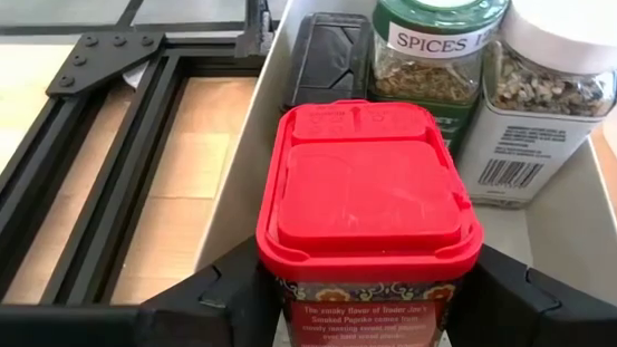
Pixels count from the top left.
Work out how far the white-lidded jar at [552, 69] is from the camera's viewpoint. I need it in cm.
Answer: Around 11.3 cm.
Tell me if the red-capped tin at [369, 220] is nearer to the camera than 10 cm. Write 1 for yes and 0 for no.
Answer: 1
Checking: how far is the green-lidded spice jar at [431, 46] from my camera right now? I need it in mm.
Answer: 117 mm.
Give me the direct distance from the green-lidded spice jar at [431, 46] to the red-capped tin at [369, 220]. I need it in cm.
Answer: Best guess: 7.5 cm.
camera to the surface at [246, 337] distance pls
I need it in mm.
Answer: Approximately 67 mm.
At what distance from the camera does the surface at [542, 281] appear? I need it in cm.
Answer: About 6.6 cm.
